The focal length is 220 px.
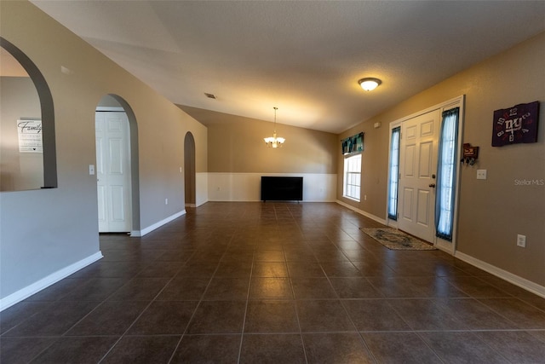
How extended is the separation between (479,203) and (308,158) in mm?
5504

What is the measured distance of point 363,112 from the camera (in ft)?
16.3

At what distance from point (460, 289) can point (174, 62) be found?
14.2 feet

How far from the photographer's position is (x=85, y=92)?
2.57 meters

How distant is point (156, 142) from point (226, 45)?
2.34 meters

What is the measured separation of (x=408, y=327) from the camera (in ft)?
5.21

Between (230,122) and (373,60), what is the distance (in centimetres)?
550

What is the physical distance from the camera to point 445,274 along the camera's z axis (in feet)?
7.98

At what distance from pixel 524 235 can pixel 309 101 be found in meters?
3.70

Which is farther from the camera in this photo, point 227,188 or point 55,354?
point 227,188

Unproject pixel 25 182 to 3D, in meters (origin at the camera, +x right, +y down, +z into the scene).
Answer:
(-3.31, 0.01, 2.99)

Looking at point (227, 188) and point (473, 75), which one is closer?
point (473, 75)

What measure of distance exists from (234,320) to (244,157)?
6.44m

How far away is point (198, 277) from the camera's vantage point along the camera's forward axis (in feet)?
7.54

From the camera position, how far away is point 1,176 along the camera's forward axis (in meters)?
2.95

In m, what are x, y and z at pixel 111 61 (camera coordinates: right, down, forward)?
(-2.15, -1.60, 2.98)

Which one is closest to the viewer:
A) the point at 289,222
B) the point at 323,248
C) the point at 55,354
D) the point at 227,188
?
the point at 55,354

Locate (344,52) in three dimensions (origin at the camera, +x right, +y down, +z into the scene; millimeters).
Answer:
(834, -1500, 2594)

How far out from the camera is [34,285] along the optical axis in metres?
2.00

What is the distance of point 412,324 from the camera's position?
1.63 m

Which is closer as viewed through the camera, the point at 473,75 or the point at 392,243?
the point at 473,75

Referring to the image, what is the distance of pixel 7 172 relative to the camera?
2.94 metres

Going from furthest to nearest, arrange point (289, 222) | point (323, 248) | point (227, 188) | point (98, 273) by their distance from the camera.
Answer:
point (227, 188)
point (289, 222)
point (323, 248)
point (98, 273)
